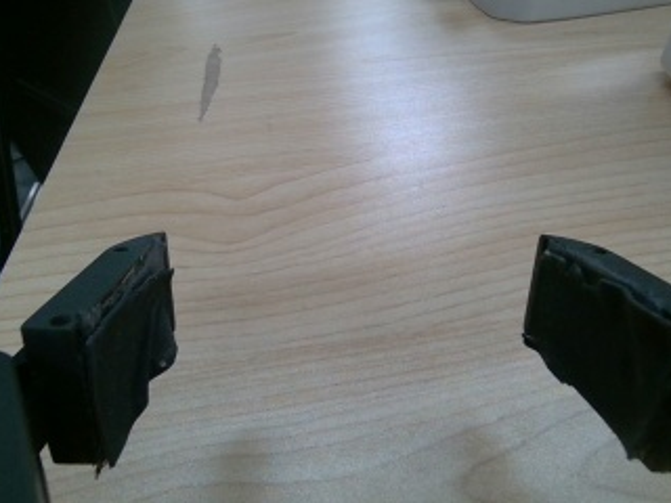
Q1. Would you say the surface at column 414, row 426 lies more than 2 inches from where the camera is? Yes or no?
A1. Yes.

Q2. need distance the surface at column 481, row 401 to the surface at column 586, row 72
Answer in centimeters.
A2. 19.4 centimeters

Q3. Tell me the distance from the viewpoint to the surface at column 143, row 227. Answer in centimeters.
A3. 17.0 centimeters.

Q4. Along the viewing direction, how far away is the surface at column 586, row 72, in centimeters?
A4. Depth: 23.7 centimeters.

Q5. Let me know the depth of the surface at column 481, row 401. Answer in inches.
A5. About 4.8 inches from the camera.

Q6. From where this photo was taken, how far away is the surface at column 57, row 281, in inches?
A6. I'd estimate 6.0 inches.

